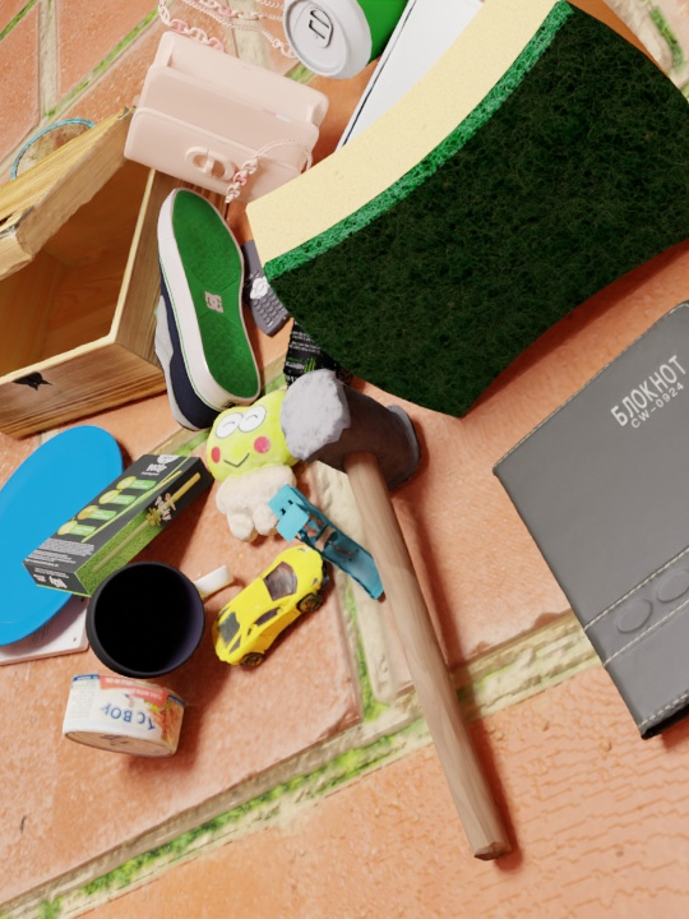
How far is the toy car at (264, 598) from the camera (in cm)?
84.1
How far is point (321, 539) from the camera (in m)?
0.785
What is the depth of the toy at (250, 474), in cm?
90.1
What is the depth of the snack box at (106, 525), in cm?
95.4
